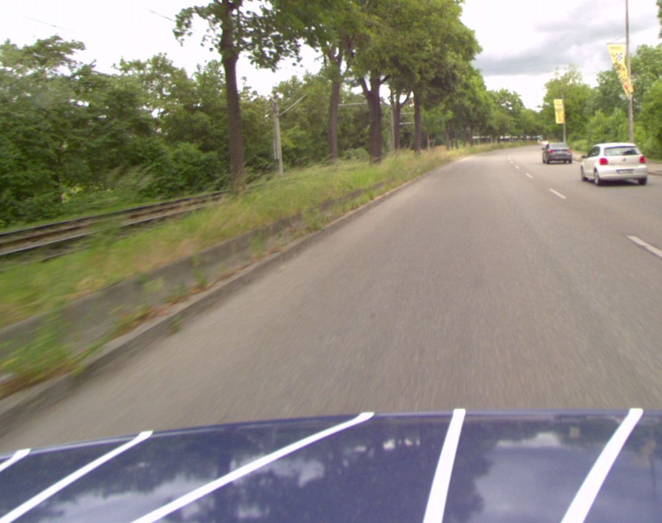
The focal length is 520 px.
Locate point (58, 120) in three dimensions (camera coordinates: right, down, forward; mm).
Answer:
(-11182, -6148, 24904)

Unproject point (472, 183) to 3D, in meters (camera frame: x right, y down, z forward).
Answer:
(5.39, -2.80, 19.24)

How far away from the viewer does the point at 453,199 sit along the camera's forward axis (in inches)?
593

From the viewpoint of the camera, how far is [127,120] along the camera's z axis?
91.5ft

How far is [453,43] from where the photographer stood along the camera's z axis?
1928 cm

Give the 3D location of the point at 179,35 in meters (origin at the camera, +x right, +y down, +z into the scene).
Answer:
(-2.94, -4.48, 10.76)

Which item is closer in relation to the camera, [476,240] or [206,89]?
[476,240]

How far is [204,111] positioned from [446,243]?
32.1 m

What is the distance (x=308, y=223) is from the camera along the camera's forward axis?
31.3 feet

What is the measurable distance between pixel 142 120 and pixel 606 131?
127 ft

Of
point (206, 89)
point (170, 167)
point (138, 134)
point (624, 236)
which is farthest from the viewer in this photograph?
point (206, 89)

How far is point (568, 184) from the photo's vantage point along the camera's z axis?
17.0 meters

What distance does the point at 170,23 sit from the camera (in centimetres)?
1017

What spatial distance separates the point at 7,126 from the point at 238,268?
748 inches

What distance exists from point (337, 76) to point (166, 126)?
20380 mm

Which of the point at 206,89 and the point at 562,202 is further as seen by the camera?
the point at 206,89

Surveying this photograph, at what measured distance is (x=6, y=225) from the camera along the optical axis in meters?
23.2

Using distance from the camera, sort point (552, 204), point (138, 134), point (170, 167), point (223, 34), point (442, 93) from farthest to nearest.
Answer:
point (170, 167)
point (138, 134)
point (442, 93)
point (552, 204)
point (223, 34)

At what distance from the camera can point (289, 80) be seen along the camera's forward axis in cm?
5898

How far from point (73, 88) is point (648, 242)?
25292 mm

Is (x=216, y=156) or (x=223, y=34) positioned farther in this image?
(x=216, y=156)

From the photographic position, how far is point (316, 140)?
5790 centimetres

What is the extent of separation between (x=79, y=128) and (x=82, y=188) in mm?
3265
